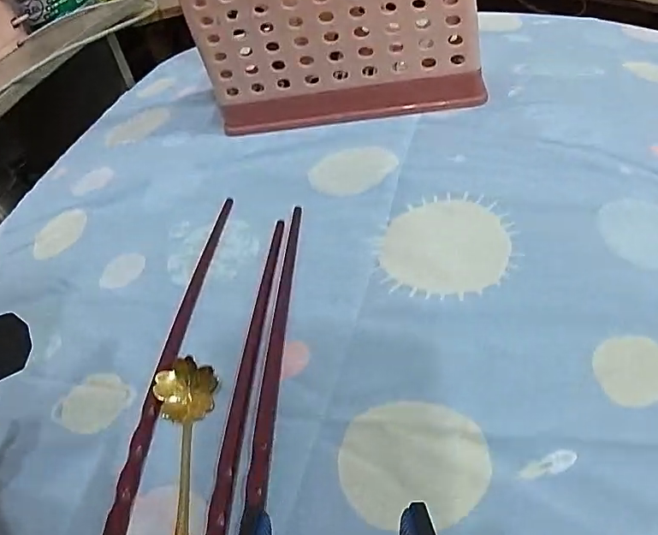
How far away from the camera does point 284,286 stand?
0.812 ft

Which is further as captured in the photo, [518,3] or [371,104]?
[518,3]

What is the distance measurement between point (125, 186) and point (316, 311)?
208 millimetres

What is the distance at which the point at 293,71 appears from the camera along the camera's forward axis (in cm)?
33.8

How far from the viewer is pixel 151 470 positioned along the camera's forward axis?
0.19 m

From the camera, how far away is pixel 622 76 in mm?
354

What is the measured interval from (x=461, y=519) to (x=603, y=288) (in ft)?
0.39

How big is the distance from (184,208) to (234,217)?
0.04 metres

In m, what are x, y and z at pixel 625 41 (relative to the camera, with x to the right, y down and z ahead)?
(0.269, -0.229, 0.411)

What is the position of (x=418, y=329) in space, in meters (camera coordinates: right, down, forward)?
(0.037, 0.025, 0.214)

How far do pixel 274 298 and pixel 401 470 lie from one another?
0.342ft

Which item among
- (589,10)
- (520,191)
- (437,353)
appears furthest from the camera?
(589,10)

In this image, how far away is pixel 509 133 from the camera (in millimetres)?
304

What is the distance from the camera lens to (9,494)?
196 mm

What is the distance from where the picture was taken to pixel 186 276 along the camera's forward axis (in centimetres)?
27.2

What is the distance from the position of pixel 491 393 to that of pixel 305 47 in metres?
0.25

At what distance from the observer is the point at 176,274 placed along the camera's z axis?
27.5 centimetres

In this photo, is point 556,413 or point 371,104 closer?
point 556,413

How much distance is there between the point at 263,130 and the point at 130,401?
0.722 ft

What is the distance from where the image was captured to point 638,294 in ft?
0.66

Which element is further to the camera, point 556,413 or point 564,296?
point 564,296

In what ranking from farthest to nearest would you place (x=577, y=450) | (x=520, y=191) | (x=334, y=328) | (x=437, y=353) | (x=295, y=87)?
(x=295, y=87) > (x=520, y=191) > (x=334, y=328) > (x=437, y=353) > (x=577, y=450)

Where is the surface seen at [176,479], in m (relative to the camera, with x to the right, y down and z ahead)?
(-0.060, 0.080, 0.187)
